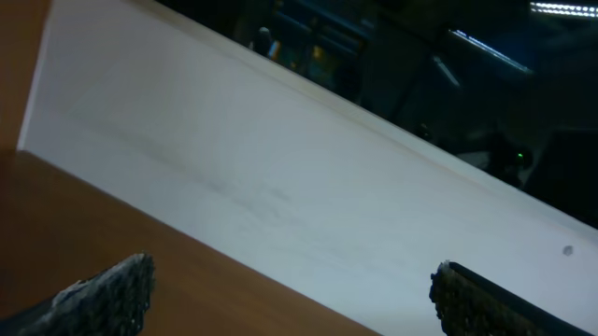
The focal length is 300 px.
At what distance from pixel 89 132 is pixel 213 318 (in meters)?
0.44

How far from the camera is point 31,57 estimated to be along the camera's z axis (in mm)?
574

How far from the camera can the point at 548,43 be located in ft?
2.00

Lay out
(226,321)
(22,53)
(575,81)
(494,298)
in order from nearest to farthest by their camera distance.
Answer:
(494,298) → (226,321) → (22,53) → (575,81)

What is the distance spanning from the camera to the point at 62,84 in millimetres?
592

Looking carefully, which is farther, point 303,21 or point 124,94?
point 303,21

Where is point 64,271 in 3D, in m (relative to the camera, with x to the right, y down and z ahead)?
(-0.323, 0.142, 0.414)

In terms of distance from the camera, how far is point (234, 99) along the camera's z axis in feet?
1.86

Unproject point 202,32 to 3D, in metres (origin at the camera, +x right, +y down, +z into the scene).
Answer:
(-0.177, -0.249, 0.552)

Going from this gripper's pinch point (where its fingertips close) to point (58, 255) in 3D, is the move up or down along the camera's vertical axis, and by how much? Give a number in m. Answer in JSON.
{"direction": "down", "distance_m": 0.091}

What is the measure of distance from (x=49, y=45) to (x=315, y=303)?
2.396ft

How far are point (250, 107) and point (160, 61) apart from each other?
193mm

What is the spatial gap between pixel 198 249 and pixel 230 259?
6.7cm

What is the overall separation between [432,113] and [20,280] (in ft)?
2.40

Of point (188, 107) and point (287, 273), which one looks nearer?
point (188, 107)

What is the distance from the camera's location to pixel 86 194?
58.9 cm

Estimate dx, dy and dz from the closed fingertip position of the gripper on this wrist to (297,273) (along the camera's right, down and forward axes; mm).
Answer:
(-3, 182, 524)

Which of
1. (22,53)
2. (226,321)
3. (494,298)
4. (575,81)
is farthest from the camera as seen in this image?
(575,81)

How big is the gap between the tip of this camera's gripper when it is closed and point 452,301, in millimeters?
47

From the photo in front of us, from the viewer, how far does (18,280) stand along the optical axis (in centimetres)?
37.2

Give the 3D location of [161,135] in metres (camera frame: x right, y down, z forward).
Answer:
(-0.271, -0.064, 0.592)

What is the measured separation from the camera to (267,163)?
0.58 m

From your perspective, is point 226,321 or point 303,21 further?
point 303,21

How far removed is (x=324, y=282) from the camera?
0.62 meters

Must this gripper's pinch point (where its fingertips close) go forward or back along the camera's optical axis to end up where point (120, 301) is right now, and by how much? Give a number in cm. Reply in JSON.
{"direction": "back", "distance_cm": 1.7}

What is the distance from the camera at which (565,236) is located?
56.0 centimetres

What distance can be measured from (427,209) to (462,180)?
3.22 inches
